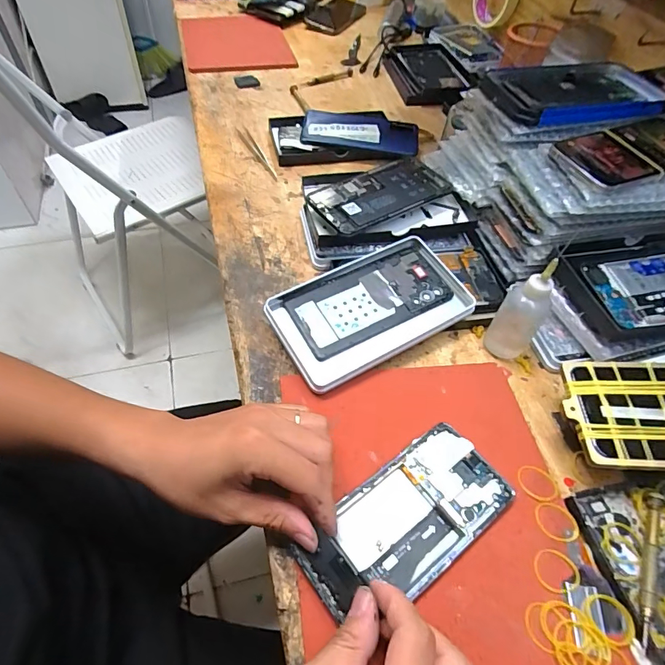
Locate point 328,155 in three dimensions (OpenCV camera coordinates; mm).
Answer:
(-9, -240, 576)

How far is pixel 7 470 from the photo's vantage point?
435 mm

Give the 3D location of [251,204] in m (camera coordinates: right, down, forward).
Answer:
(-0.103, -0.158, 0.516)

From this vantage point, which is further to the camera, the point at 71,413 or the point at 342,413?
the point at 342,413

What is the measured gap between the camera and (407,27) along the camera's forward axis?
34.79 inches

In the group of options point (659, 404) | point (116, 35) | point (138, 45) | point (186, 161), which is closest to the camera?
point (659, 404)

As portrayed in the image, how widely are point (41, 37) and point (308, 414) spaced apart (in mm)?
1869

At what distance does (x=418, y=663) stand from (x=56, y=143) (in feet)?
2.688

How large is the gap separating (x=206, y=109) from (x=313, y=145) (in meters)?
0.201

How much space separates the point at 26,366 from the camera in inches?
13.34

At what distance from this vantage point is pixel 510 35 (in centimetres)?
65.8

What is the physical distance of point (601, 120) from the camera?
43.0 cm

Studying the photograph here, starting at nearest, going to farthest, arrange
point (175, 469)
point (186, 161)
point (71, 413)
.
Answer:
point (175, 469) → point (71, 413) → point (186, 161)

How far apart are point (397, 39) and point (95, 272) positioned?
3.452 feet

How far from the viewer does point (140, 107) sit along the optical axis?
5.706 feet

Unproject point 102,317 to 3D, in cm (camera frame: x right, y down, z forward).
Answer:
(-68.1, -4.4, 119.1)

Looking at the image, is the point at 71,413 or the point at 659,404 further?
the point at 659,404

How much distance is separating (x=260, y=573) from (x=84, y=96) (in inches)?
72.30

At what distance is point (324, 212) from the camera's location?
44.3cm

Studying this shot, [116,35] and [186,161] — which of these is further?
[116,35]

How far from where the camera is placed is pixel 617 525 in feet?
1.080

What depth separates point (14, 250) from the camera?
127.9 centimetres

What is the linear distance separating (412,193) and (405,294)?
0.412ft
